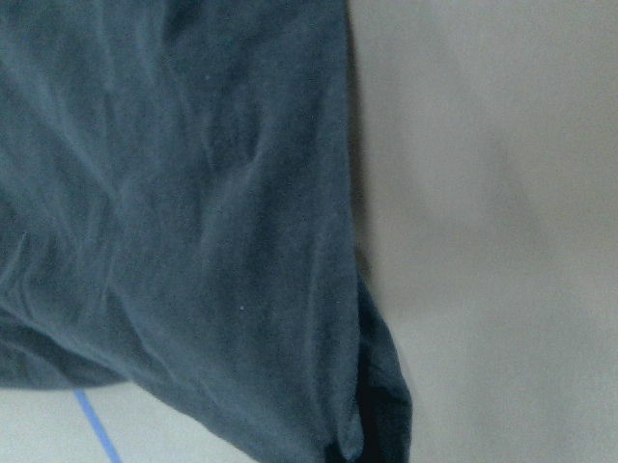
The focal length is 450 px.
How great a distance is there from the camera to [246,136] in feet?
0.603

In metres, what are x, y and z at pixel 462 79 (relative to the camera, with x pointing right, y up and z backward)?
(0.054, 0.054, -0.159)

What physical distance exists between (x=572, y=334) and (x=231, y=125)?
15.9 cm

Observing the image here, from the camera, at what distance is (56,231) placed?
0.819 ft

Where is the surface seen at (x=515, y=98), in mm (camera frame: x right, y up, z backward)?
(71, 46, -155)

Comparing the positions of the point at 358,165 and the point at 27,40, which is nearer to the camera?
the point at 358,165

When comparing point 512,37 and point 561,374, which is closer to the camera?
point 512,37

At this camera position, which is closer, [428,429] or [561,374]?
[561,374]

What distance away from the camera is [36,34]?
0.704 ft

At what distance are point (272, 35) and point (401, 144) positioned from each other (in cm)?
6.5

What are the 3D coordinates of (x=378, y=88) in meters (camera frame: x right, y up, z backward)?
(0.025, 0.053, -0.168)

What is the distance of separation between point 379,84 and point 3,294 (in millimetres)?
251

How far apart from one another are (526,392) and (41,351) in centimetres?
27.8

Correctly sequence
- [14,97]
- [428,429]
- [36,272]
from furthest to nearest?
[36,272] > [14,97] > [428,429]

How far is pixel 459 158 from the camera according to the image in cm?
16.7

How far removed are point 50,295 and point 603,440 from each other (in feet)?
0.924

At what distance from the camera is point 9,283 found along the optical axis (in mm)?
266

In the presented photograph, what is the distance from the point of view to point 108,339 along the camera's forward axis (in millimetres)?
234

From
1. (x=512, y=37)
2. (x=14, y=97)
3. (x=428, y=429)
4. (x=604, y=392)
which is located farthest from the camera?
(x=14, y=97)

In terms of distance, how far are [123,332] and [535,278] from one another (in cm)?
19.6

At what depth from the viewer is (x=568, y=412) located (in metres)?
0.183

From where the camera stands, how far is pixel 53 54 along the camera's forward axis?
21.4 centimetres

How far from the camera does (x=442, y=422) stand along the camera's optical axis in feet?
0.663
